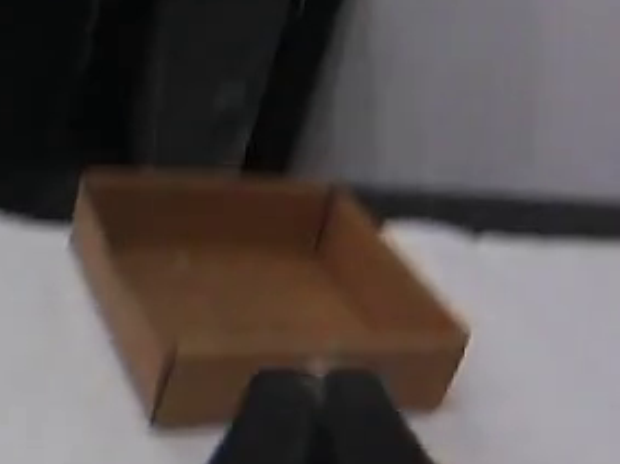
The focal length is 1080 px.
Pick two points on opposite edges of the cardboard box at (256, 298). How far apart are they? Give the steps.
True size ≈ 17.3 cm
Endpoints: (93, 298), (439, 298)
Apparent size = 439 − 93 = 346 px
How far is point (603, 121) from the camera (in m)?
1.094
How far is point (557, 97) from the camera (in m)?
1.162
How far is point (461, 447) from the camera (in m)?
0.508
